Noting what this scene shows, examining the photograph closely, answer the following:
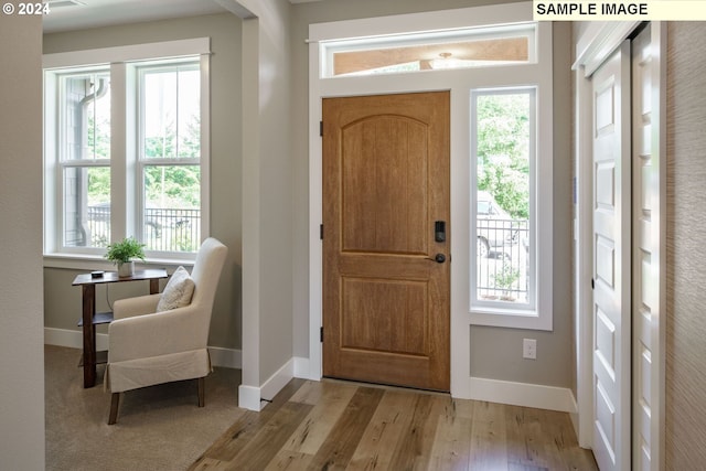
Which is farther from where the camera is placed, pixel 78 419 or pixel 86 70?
pixel 86 70

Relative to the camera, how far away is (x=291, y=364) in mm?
3303

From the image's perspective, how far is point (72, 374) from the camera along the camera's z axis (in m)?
3.30

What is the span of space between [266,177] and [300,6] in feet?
4.28

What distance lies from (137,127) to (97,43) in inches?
29.7

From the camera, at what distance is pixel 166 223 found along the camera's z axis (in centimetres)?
374

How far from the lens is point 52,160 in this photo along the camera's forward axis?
4.01m

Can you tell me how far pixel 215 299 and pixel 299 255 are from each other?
84 centimetres

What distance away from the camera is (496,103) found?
293 centimetres

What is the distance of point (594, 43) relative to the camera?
204 cm

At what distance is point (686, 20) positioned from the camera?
1131 millimetres

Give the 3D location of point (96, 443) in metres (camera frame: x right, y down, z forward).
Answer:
(-1.34, 1.09, 2.38)

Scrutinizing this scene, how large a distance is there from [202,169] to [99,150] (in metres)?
1.10

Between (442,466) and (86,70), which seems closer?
(442,466)

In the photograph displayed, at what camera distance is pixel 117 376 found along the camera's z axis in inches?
101

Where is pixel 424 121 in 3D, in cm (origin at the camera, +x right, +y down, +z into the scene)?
(47, -75, 299)

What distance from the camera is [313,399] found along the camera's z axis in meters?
2.95

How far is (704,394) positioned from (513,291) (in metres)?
1.94

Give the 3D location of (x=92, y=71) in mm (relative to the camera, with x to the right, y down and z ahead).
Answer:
(-2228, -1403, 3881)

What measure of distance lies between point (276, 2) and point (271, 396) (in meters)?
2.58

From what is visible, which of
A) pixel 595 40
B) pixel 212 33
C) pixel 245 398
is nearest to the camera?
pixel 595 40

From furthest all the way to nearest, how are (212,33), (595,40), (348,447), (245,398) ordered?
1. (212,33)
2. (245,398)
3. (348,447)
4. (595,40)

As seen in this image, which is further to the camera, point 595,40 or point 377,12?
point 377,12
